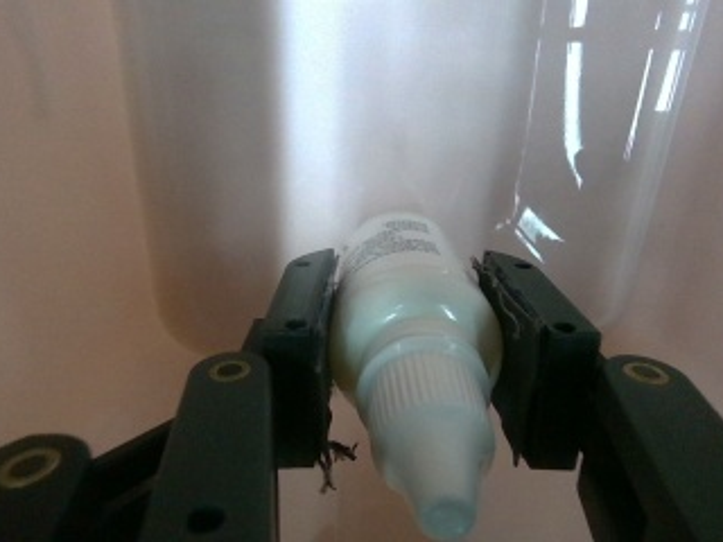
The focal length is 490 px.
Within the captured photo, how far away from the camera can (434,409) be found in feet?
0.212

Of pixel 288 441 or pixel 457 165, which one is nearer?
pixel 288 441

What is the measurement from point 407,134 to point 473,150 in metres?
0.018

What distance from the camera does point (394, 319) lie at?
0.080 m

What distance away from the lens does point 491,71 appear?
125 mm

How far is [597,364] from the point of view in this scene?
7.4 centimetres

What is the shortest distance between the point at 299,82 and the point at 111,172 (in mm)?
55

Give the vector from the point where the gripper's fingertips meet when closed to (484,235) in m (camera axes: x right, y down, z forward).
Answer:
(0.028, -0.017, 0.030)

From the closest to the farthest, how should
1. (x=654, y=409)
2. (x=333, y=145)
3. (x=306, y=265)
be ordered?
(x=654, y=409) → (x=306, y=265) → (x=333, y=145)

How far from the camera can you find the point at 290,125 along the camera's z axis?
5.03 inches

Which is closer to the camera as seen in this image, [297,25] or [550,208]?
[297,25]

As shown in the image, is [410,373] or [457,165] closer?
[410,373]

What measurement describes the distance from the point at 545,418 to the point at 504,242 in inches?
2.98

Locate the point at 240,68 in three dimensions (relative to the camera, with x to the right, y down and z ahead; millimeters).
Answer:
(-30, -50, 121)

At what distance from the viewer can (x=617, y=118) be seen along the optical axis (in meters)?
0.131

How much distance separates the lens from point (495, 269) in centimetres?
9.6

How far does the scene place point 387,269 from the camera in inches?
3.42

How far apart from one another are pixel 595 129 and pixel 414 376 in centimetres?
9.9

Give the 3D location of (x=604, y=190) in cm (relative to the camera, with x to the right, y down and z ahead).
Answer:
(6.9, -2.3, 13.9)

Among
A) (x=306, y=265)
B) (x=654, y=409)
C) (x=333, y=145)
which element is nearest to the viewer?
(x=654, y=409)

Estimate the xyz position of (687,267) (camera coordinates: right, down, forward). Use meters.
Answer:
(0.099, -0.001, 0.148)

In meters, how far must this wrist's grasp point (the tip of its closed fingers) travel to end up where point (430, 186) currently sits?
0.040

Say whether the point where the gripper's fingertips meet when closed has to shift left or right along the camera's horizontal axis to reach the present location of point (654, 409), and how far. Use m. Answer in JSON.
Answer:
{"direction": "right", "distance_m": 0.029}

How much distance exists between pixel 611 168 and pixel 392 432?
109mm

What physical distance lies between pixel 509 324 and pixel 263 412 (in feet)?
0.148

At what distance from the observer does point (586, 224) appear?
14.3 centimetres

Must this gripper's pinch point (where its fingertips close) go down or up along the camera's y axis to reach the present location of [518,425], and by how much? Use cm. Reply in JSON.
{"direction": "down", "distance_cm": 1.9}
